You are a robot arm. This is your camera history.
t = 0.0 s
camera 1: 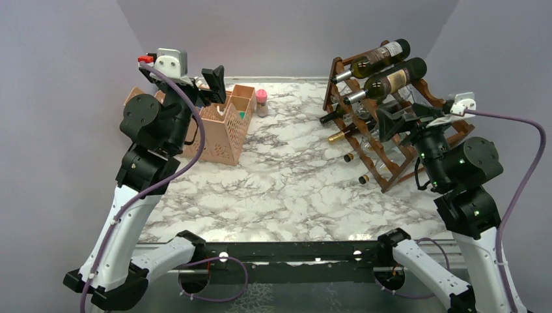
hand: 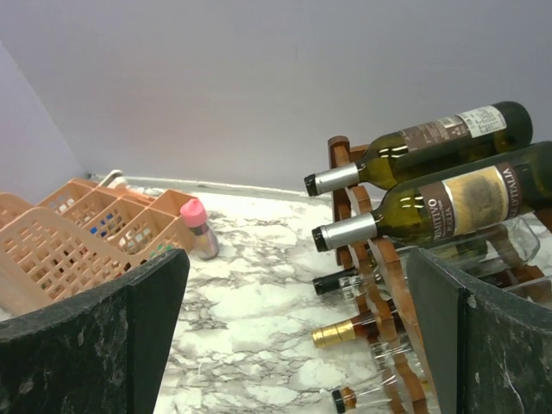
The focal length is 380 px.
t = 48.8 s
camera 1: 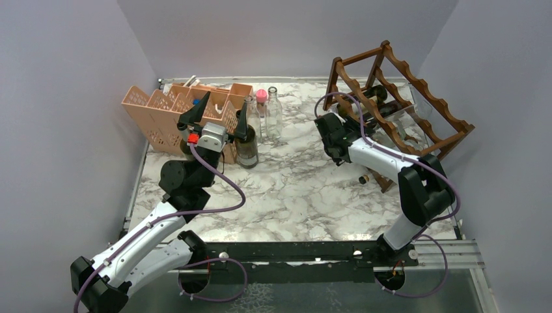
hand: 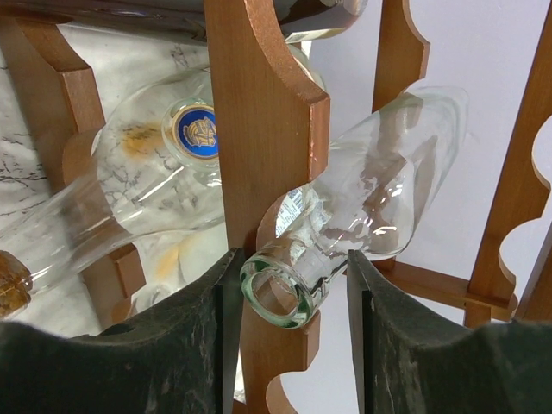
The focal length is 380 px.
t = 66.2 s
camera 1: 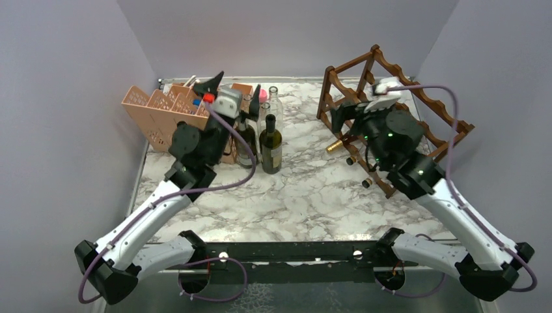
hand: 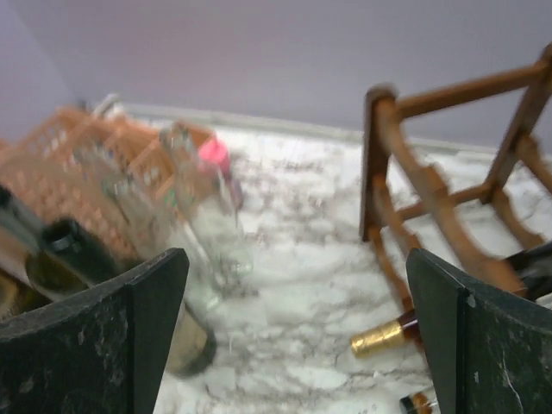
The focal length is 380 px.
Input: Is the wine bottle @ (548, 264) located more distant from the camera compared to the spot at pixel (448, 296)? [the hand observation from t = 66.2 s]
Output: Yep
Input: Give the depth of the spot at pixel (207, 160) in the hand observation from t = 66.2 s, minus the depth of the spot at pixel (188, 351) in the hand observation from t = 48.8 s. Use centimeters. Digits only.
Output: 46.4
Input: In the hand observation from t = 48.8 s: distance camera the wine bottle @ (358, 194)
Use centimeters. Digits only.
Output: 16.7
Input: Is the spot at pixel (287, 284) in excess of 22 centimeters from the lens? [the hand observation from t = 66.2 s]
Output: Yep
